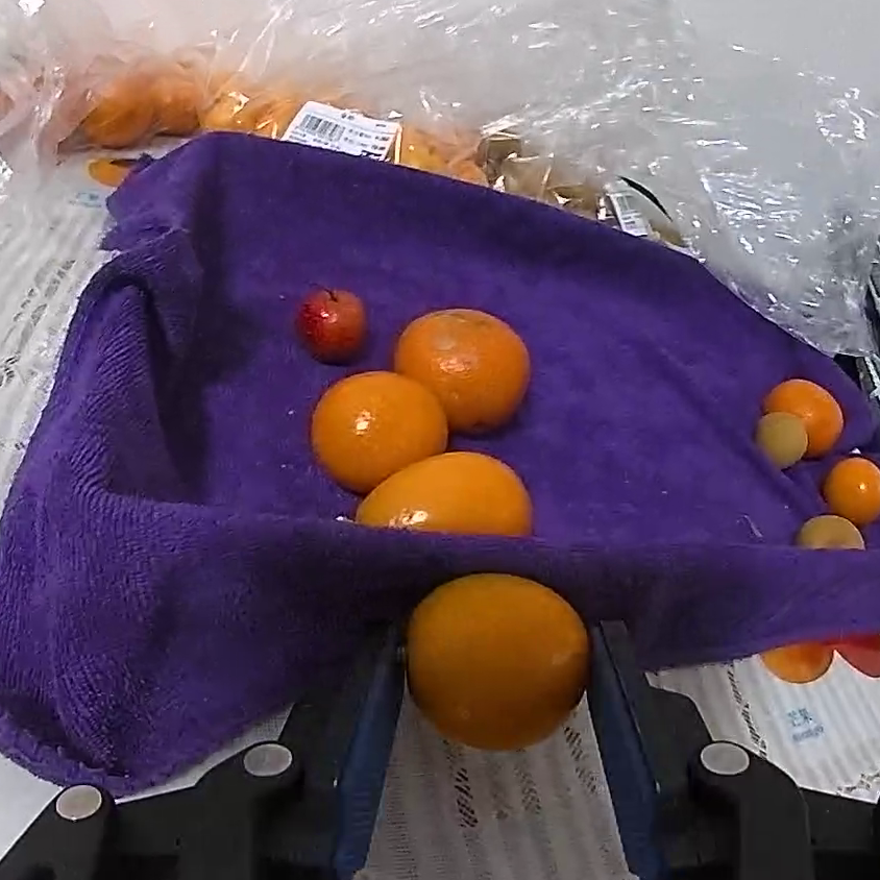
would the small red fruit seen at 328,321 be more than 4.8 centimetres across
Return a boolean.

False

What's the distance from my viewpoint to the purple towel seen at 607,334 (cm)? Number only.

29.3

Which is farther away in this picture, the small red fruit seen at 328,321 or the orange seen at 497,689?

small red fruit

